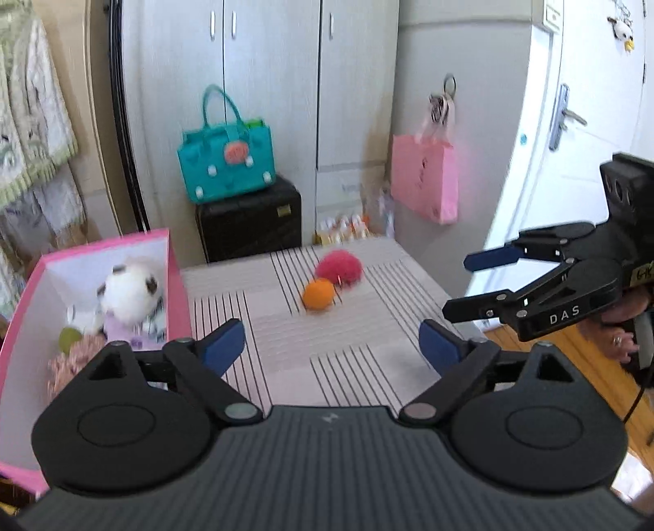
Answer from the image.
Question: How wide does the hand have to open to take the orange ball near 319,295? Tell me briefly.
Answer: Around 4.3 centimeters across.

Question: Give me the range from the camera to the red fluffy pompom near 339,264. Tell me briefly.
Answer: Maybe 43.2 centimeters.

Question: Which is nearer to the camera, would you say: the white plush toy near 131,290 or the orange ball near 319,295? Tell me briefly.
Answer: That would be the white plush toy.

